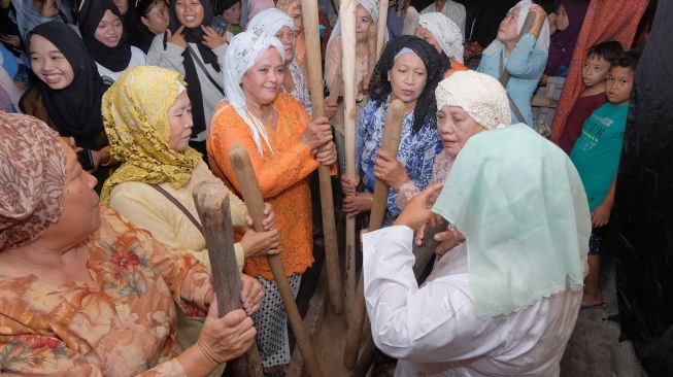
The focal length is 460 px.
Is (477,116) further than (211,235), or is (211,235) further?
(477,116)

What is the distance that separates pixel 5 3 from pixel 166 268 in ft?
11.8

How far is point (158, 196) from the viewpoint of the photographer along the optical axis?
1959 mm

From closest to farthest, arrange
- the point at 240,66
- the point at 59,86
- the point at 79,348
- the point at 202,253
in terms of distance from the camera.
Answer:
the point at 79,348, the point at 202,253, the point at 240,66, the point at 59,86

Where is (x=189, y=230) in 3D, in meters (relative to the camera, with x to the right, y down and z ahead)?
(-0.63, 0.18, 2.00)

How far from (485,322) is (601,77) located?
313 centimetres

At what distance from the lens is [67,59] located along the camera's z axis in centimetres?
290

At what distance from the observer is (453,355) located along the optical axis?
1.43 metres

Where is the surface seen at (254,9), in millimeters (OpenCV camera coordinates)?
(-731, -1585, 4117)

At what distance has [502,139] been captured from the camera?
1.33 meters

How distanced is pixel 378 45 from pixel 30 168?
2.14 metres

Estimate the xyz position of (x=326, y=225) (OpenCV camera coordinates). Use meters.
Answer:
(-0.06, 0.22, 2.74)

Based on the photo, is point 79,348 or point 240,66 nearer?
point 79,348

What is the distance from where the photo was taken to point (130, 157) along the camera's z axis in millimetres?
2016

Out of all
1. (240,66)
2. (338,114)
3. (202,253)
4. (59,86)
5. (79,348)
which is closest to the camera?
(79,348)

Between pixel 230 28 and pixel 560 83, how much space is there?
11.1 feet

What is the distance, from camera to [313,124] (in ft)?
7.89

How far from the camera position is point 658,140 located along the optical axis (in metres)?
2.18

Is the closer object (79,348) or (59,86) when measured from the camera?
(79,348)

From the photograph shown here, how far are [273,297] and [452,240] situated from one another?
1.18 meters

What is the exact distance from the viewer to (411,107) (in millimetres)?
2742

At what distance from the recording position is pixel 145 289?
1524mm

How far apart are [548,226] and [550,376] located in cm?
63
